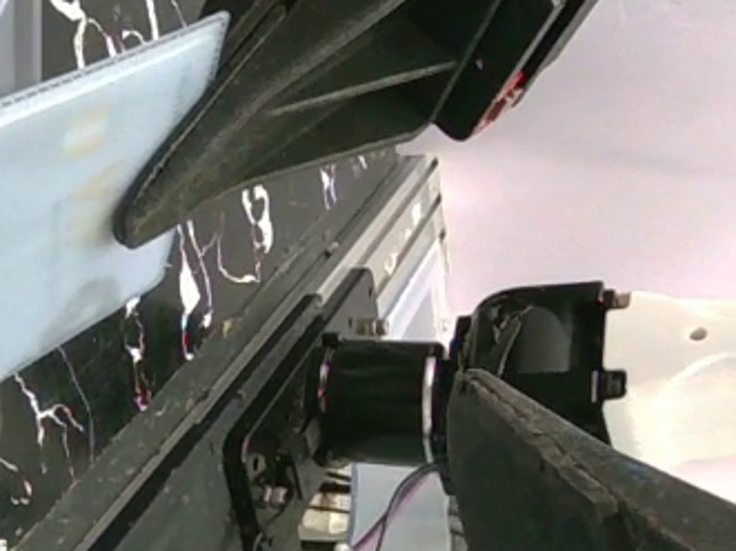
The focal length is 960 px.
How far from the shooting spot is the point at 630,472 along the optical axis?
0.345 ft

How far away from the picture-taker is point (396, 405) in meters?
0.462

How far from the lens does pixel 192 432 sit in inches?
14.79

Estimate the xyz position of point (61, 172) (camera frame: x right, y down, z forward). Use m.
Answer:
(-0.055, -0.018, 0.165)

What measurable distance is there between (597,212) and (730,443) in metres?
0.325

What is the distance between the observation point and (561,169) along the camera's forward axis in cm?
70.8

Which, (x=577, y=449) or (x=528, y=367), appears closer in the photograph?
(x=577, y=449)

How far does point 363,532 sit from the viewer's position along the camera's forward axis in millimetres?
564

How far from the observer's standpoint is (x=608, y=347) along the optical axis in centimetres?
42.6

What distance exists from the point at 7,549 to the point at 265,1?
17.4cm

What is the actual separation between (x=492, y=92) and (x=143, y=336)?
0.556 ft

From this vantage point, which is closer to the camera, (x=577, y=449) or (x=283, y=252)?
(x=577, y=449)

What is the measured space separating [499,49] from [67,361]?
16.3 centimetres

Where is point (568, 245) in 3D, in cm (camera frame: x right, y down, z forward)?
(14.3, -2.2, 73.1)

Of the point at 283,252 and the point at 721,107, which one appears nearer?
the point at 283,252

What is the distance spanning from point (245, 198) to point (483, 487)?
303 mm

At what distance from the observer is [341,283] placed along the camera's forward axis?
1.785 ft

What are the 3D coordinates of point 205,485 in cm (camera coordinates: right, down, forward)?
(-6.7, 8.5, 38.4)

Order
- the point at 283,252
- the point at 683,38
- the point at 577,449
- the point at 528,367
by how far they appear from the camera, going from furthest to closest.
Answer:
the point at 683,38
the point at 283,252
the point at 528,367
the point at 577,449

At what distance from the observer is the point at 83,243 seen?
189 millimetres

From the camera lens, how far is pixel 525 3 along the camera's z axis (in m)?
0.199

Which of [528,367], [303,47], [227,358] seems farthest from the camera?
[528,367]

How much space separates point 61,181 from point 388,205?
0.475m
